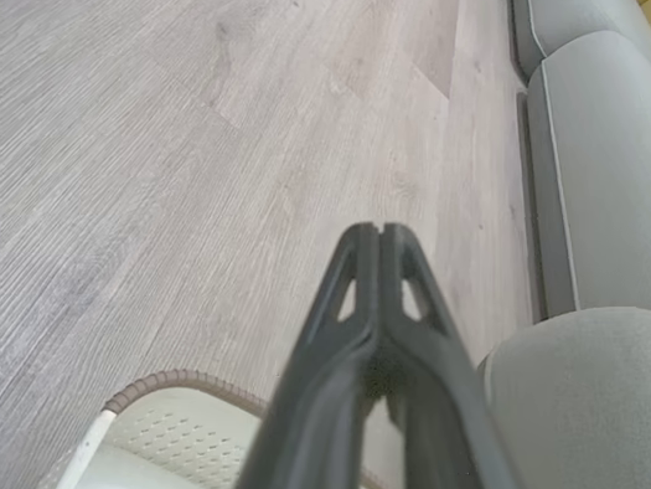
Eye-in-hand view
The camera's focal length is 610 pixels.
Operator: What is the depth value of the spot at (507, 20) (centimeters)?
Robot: Relative to the camera, the spot at (507, 20) sits at a depth of 210.8 centimeters.
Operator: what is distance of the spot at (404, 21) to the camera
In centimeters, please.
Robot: From where the picture was taken, the spot at (404, 21) is about 142.6 centimeters away.
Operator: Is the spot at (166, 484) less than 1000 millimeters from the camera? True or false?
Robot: true
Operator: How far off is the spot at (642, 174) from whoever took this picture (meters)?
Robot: The distance from the camera to the spot at (642, 174) is 1.160 meters.
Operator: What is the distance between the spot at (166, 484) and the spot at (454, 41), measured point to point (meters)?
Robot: The estimated distance from the spot at (454, 41) to the spot at (166, 484) is 1.409 meters.
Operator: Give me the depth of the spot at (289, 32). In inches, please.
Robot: The spot at (289, 32) lies at roughly 40.6 inches from the camera.
